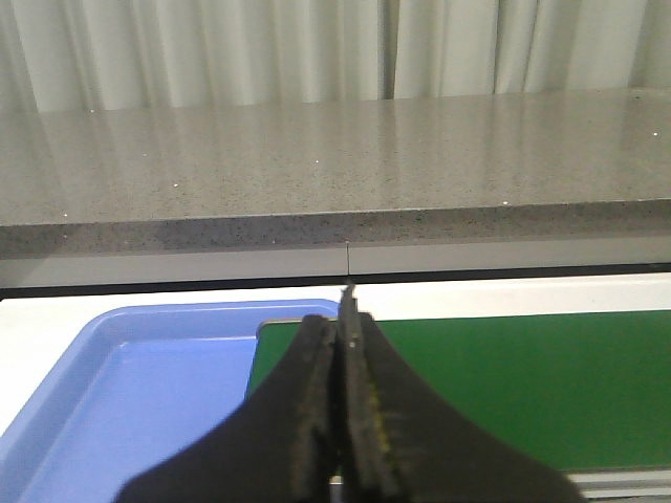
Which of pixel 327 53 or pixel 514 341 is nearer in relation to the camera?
pixel 514 341

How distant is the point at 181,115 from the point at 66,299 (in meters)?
0.569

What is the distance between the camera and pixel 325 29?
1.095 metres

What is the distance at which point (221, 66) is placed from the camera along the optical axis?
3.756 feet

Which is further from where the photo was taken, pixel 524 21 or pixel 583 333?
pixel 524 21

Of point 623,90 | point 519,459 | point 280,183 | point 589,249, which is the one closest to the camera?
point 519,459

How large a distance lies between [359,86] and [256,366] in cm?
87.8

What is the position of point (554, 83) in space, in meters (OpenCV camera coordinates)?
(0.487, -0.325, 1.160)

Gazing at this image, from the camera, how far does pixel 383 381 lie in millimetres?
85

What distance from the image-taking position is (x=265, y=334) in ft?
1.357

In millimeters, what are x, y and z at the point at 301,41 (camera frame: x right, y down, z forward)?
(-74, -397, 1097)

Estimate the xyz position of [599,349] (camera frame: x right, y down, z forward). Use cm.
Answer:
(19.4, 9.0, 38.3)

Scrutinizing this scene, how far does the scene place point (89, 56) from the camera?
1.106m

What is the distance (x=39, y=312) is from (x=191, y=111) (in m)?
0.629

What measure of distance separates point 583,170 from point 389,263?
0.913 feet

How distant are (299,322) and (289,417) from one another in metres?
0.348

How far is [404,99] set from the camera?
1.155 metres

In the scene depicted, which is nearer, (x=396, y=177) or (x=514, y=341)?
(x=514, y=341)

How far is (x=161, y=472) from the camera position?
63 mm

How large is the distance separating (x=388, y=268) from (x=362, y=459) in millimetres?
545

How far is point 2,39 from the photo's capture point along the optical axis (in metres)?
1.104

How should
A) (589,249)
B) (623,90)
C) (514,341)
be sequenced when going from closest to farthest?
(514,341) < (589,249) < (623,90)

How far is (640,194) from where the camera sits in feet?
1.881
